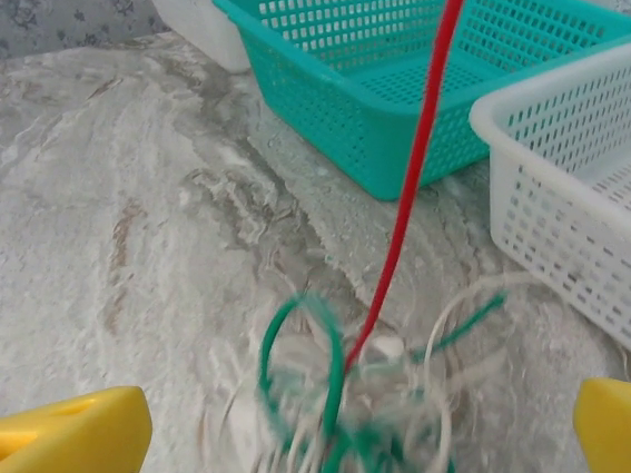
[request] How big is the sideways gap from the hand to the white basket @ <599, 141>, and which way?
[reply] 21.8 centimetres to the right
[request] Is the gripper going to be short of the white basket @ <599, 141> even after moving 14 centimetres in the direction it points? (Y/N)
[reply] Y
